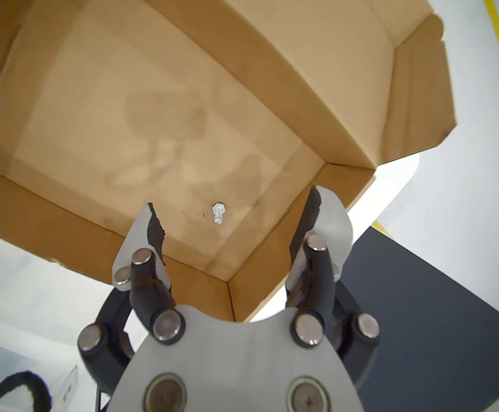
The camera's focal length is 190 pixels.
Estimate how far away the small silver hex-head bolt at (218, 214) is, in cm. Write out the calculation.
True size ≈ 2.7 cm
Endpoints: (218, 201), (218, 224)
Apparent size = 224 − 201 = 23 px
Depth = focal length × true size / apparent size = 190 × 2.7 / 23 = 22.3 cm
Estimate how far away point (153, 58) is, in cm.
15.5
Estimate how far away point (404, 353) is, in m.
0.475
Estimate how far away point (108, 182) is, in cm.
18.5
